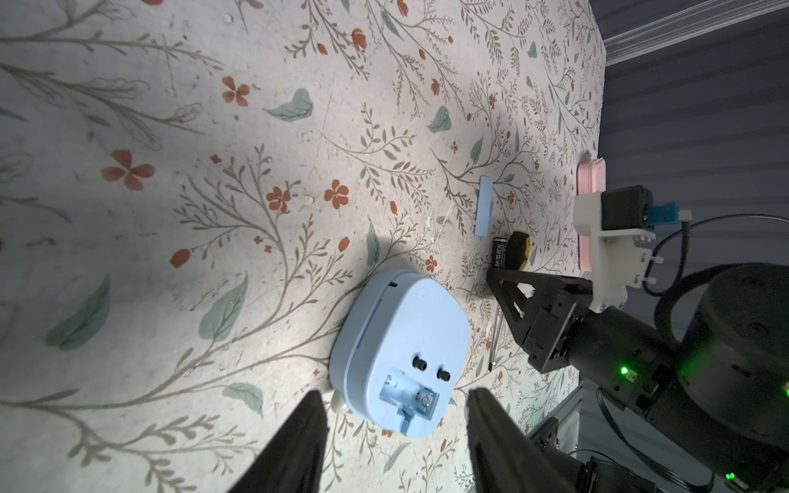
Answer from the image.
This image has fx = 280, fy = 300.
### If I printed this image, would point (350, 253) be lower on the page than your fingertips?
no

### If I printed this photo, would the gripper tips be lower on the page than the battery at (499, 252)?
yes

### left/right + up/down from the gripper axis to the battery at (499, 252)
11.4 centimetres right, then 5.1 centimetres down

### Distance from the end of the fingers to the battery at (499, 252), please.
23.5 centimetres

